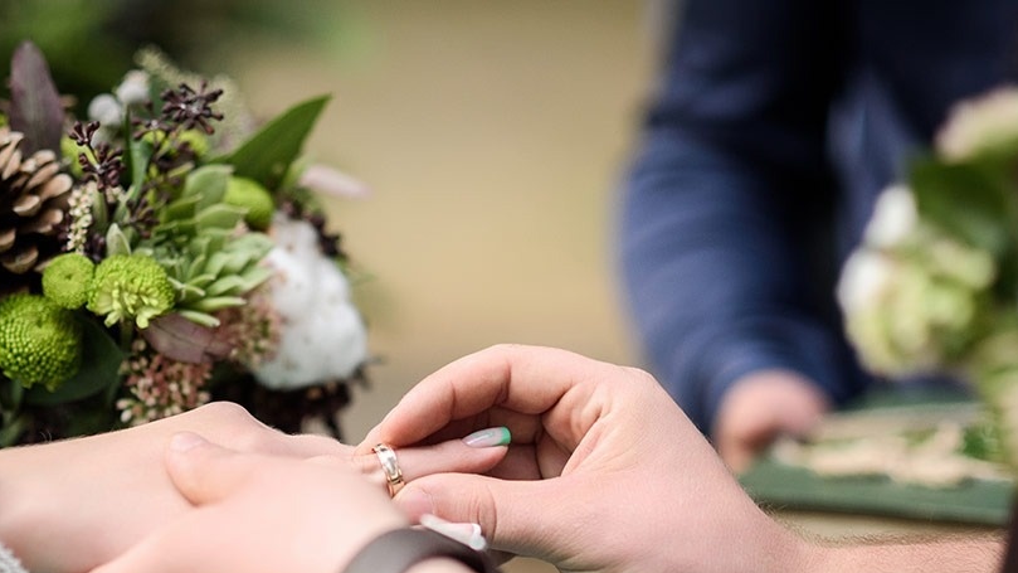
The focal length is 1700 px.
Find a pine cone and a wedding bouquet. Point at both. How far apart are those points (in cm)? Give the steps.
Pine cone: pixel (23, 202), depth ≈ 74.6 cm
Wedding bouquet: pixel (55, 331), depth ≈ 74.2 cm
Offset in the image plane ≈ 5.9 cm
Depth offset = 74.6 - 74.2 = 0.4 cm
Straight-line distance = √(offset in the image plane² + depth offset²) = √(5.9² + 0.4²) = 5.9 cm
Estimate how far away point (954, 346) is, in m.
0.54
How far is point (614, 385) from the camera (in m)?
0.77
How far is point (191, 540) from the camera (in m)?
0.65
